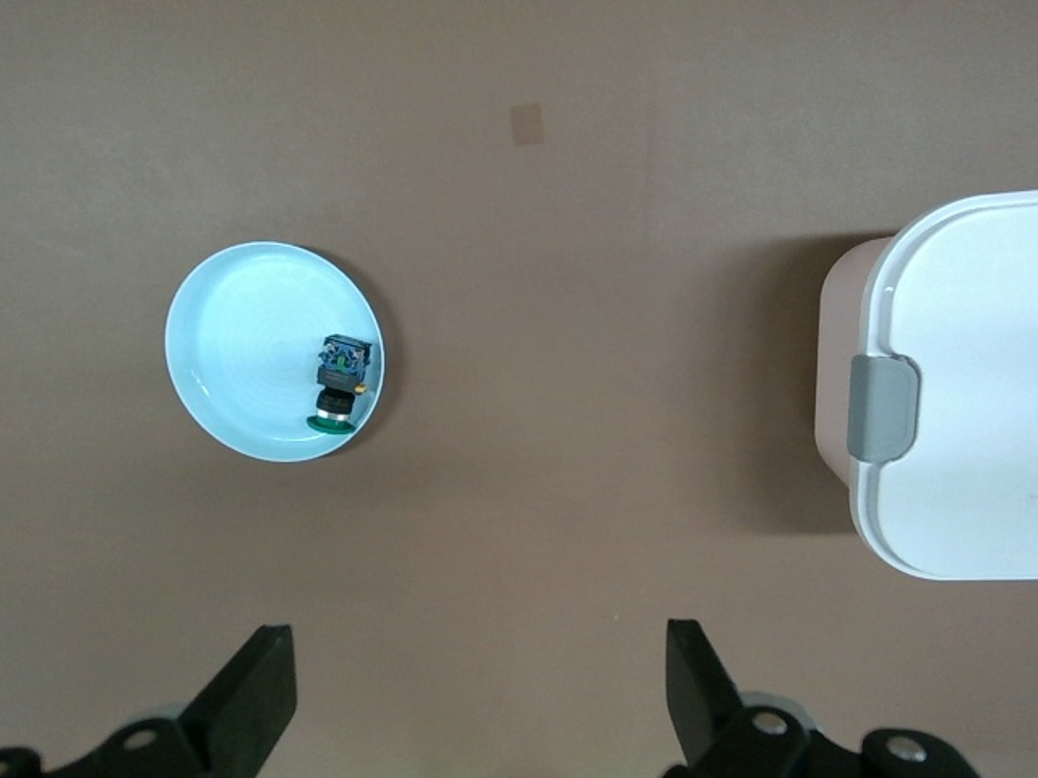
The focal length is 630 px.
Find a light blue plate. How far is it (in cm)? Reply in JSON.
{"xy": [245, 347], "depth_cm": 53.5}
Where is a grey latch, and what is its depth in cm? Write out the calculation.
Position in the image: (887, 407)
Opposite edges: (880, 464), (886, 357)
Apparent size = sqrt((886 - 880)^2 + (464 - 357)^2) = 107 px
True size ≈ 6.4 cm
Distance from the camera = focal length * true size / apparent size = 630 * 6.4 / 107 = 37.7 cm
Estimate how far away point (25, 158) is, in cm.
50.8
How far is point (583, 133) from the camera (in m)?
0.485
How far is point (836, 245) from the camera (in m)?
0.495
